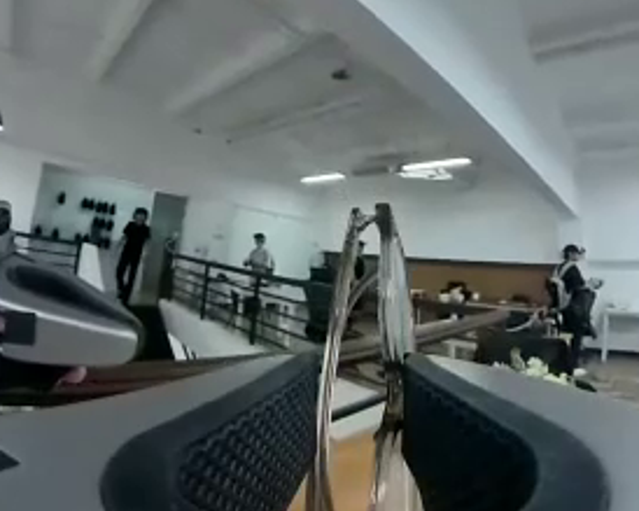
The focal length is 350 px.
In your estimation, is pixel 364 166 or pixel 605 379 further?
pixel 364 166

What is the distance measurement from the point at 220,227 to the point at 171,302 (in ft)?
4.773

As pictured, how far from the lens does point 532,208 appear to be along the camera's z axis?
4818mm

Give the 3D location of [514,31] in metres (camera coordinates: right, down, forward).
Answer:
(1.501, -1.706, 2.098)

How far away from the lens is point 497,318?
2075 millimetres

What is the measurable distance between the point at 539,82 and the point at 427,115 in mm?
1706

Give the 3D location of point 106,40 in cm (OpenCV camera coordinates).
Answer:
(-267.8, -241.3, 348.3)

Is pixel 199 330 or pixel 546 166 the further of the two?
pixel 199 330

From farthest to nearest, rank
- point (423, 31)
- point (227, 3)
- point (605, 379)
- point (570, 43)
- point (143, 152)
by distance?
point (143, 152)
point (605, 379)
point (227, 3)
point (570, 43)
point (423, 31)

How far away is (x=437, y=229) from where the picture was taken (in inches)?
234.59

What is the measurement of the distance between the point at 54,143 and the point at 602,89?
7.328m

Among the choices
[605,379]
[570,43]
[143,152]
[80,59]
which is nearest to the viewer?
[570,43]

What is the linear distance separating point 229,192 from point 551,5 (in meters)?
5.337

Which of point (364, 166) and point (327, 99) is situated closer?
point (327, 99)

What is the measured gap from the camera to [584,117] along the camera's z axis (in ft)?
11.280

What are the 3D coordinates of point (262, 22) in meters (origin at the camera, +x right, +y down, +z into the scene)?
(-0.627, -2.226, 2.953)

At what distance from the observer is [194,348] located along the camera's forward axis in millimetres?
4724

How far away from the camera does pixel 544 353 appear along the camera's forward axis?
110.4 cm

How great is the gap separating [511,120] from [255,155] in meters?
4.771

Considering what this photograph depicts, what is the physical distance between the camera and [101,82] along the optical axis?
4687 millimetres

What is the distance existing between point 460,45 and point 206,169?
5.299 metres

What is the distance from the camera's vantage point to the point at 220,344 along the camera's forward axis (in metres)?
4.466

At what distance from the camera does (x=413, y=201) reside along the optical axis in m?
6.072
